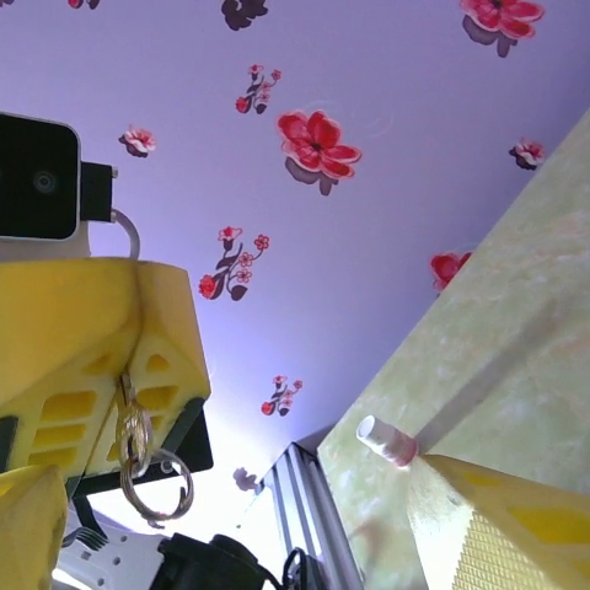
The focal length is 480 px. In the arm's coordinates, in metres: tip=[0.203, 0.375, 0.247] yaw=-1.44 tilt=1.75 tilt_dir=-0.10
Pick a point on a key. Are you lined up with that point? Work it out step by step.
Key: at (125, 389)
Spot straight below the gripper: (236, 483)
Offset right in the image ≈ -0.001 m
Offset up in the image ≈ 0.008 m
Image right, in the arm's axes = (cos(yaw), sin(yaw)) = (cos(-1.44), sin(-1.44)) = (0.130, -0.991)
Image up, in the arm's axes = (-sin(yaw), cos(yaw)) = (0.991, 0.130)
Move = offset right × image right + offset up × image up = -0.001 × (0.130, -0.991) + 0.008 × (0.991, 0.130) = (0.008, 0.002) m
Target = tip + move = (0.203, 0.375) + (0.008, 0.002) = (0.211, 0.377) m
Distance to move = √(0.008² + 0.002²) = 0.008 m
Lined up (within 0.02 m)? 0.008 < 0.02, so yes
